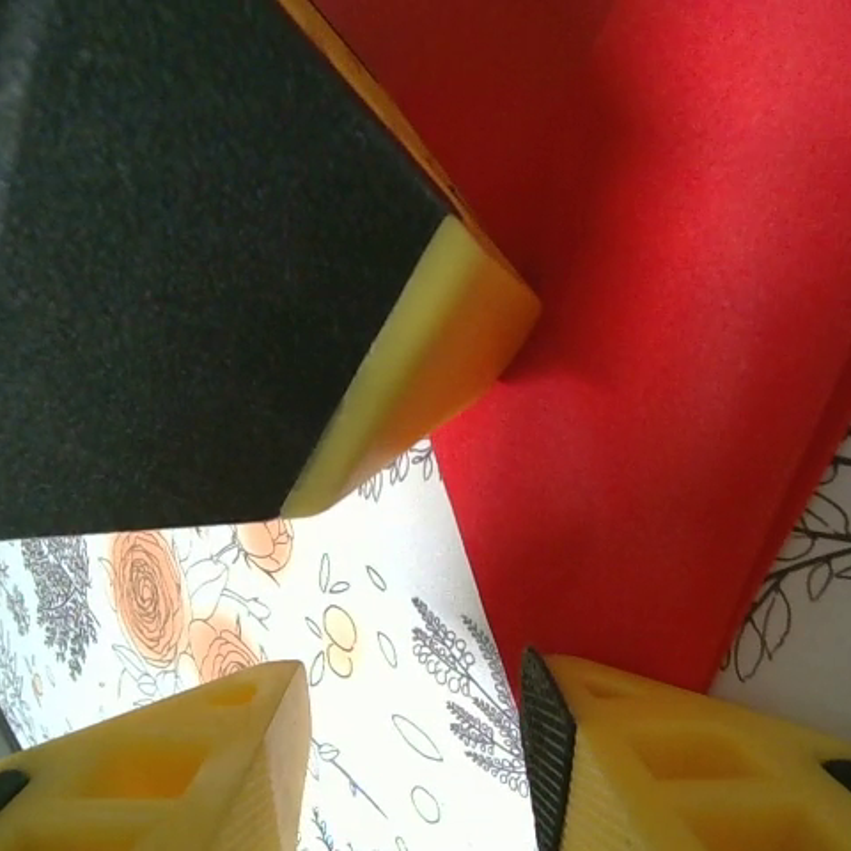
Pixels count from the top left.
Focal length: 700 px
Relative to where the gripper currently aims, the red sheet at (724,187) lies 3.2 cm to the right and 6.4 cm up.
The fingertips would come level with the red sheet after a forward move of 0.8 cm.
